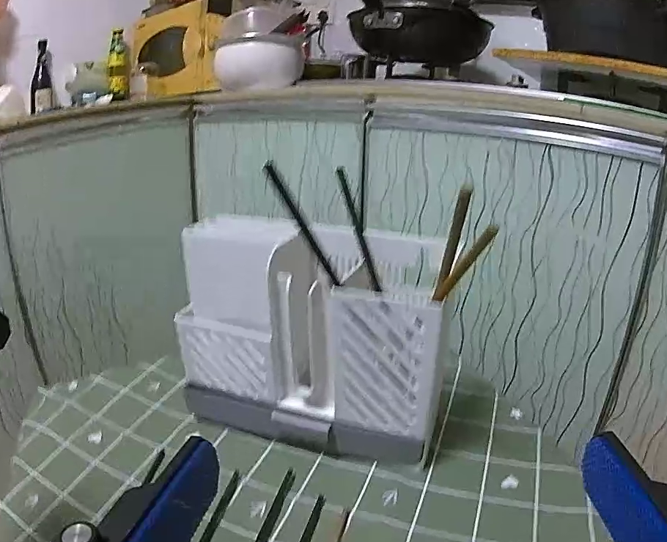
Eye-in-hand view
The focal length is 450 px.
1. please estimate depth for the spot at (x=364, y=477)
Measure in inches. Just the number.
13.8
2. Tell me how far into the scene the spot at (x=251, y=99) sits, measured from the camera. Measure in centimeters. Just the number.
81.2
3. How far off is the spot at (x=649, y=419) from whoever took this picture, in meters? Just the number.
0.511
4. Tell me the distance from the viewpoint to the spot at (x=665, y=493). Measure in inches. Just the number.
2.6
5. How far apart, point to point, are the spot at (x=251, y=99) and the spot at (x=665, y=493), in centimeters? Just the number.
86.6
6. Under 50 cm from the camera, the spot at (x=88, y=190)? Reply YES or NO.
NO
